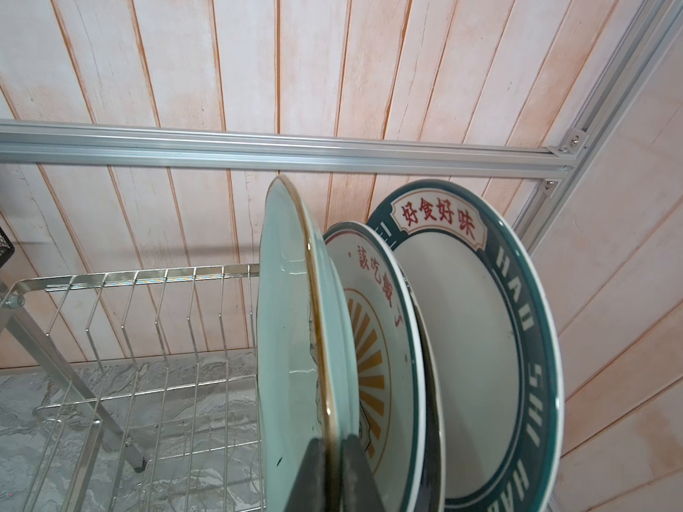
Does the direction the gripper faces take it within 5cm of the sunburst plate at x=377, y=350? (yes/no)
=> Yes.
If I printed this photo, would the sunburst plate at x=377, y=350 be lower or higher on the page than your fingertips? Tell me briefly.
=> The sunburst plate at x=377, y=350 is higher in the photo.
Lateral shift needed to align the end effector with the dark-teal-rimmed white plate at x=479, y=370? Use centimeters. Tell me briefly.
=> Maybe 7.3cm right.
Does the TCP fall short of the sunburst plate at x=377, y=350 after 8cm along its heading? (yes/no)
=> No.
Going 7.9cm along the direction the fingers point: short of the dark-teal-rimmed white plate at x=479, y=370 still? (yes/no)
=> No.
